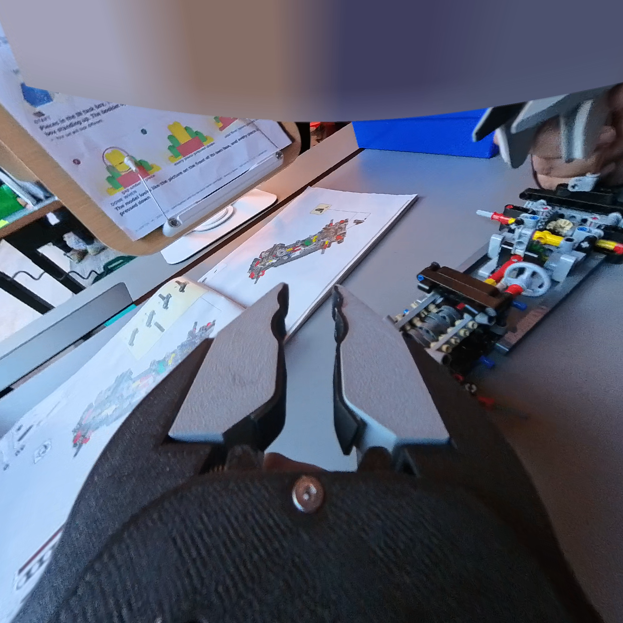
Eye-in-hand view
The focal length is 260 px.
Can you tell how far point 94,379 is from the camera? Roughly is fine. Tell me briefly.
The estimated depth of point 94,379 from the camera is 28 centimetres.
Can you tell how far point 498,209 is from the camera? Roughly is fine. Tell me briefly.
The estimated depth of point 498,209 from the camera is 28 centimetres.
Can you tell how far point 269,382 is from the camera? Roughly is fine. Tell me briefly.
The estimated depth of point 269,382 from the camera is 8 centimetres.
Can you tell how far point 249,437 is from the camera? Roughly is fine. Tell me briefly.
The estimated depth of point 249,437 from the camera is 7 centimetres.
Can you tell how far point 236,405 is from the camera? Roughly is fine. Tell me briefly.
The estimated depth of point 236,405 from the camera is 7 centimetres.
